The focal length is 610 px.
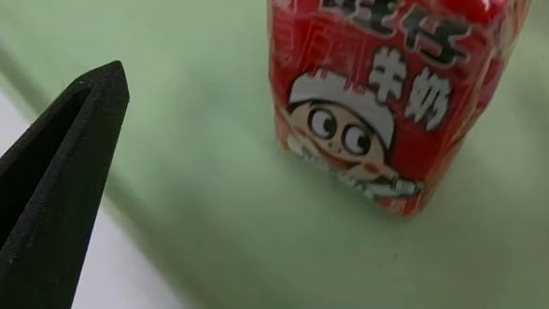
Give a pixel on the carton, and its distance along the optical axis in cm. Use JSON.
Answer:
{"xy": [400, 19], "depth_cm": 10.8}

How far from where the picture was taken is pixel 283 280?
173 millimetres

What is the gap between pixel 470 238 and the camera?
0.558ft

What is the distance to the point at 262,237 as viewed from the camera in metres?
0.178

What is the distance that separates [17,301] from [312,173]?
0.378 feet

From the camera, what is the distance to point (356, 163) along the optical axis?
150mm

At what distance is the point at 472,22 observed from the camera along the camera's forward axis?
99mm

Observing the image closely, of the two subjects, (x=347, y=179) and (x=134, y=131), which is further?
(x=134, y=131)

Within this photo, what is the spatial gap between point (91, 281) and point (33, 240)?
10.6cm

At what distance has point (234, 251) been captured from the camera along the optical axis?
17.8 cm

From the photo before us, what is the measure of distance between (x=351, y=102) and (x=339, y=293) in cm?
6.1

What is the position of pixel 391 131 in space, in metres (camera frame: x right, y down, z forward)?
(0.026, -0.005, 0.133)

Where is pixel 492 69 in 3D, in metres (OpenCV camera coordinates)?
(0.042, -0.016, 0.114)

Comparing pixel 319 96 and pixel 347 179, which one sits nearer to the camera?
pixel 319 96

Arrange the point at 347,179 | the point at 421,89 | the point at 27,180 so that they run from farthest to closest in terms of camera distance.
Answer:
the point at 347,179, the point at 421,89, the point at 27,180

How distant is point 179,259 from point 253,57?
0.068 metres

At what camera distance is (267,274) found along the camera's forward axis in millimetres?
174

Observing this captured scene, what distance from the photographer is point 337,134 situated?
145mm
